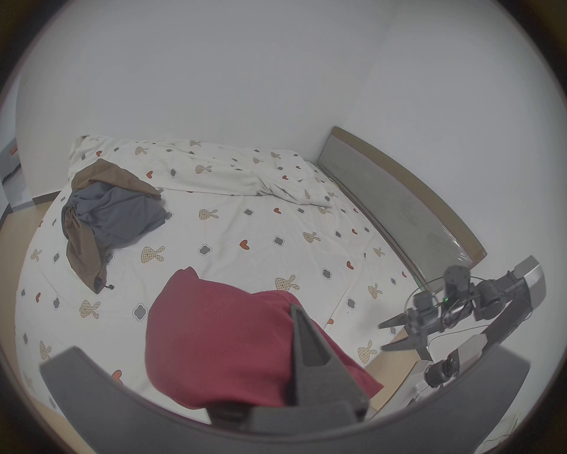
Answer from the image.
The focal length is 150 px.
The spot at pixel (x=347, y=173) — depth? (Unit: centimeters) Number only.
119.1

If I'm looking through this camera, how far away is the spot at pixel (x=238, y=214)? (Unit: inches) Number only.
25.4

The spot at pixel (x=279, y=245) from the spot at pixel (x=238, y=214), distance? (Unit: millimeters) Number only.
224

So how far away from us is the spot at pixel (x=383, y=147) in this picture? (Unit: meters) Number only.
0.996

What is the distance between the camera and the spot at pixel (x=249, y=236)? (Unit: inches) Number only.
22.8

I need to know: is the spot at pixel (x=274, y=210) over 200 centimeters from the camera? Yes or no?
No

